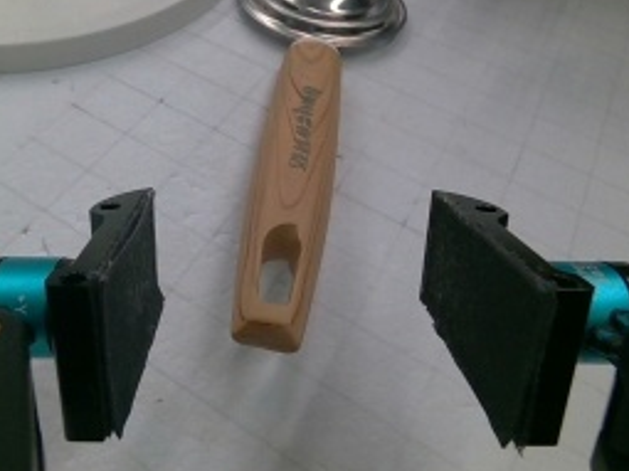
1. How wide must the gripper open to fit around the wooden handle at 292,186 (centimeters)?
Looks like 2.1 centimeters.
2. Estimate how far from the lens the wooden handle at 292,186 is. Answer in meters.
0.142 meters from the camera.
